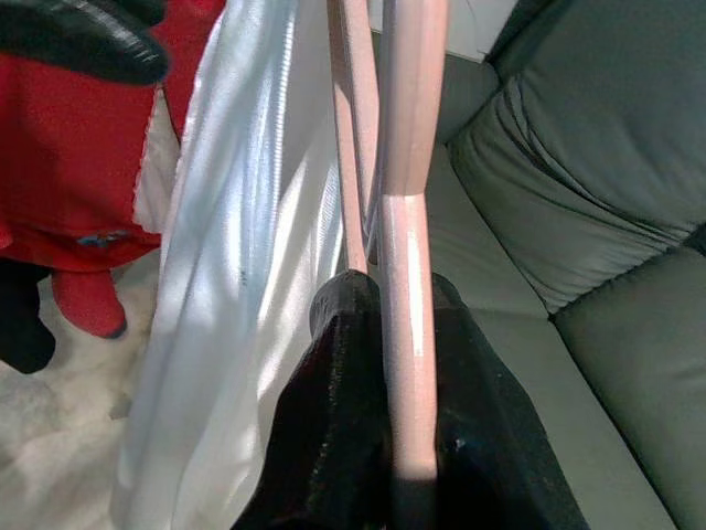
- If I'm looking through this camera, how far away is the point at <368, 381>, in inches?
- 2.4 in
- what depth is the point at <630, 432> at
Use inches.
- 23.0 in
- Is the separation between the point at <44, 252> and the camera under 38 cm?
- no
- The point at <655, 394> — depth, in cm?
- 57.3 cm
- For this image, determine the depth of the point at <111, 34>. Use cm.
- 13.5 cm
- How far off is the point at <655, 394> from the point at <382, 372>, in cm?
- 66.1 cm
